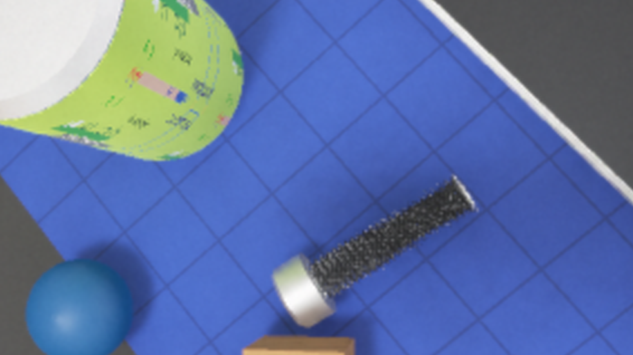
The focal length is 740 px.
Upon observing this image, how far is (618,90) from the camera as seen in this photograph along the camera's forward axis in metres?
0.263

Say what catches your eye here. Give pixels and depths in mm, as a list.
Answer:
- phone (605, 27): 265 mm
- ball (79, 311): 256 mm
- bolt (363, 253): 261 mm
- can (57, 18): 173 mm

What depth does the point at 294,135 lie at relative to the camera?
0.287 meters

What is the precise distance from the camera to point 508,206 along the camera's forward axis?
273mm

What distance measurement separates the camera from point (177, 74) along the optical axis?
220 millimetres

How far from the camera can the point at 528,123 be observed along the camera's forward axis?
0.900 ft

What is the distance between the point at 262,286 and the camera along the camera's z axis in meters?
0.285

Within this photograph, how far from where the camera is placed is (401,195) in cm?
27.9

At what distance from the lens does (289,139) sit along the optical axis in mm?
287
